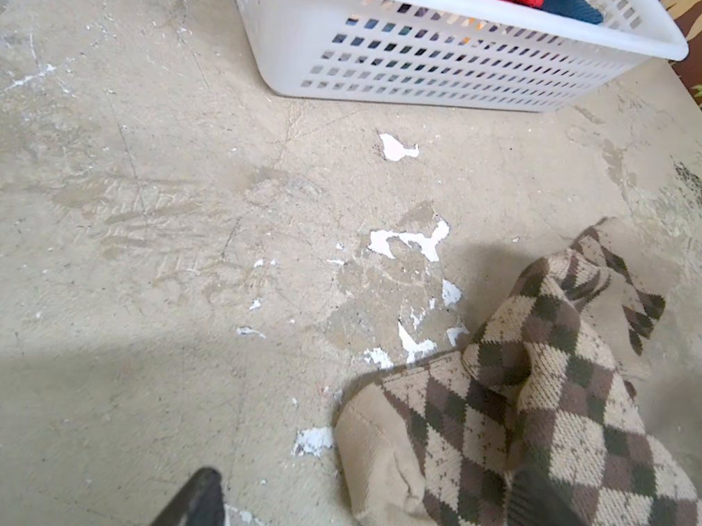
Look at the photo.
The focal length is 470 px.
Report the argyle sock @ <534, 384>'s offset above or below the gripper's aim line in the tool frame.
down by 6.1 cm

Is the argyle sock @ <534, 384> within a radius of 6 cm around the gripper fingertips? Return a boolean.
false

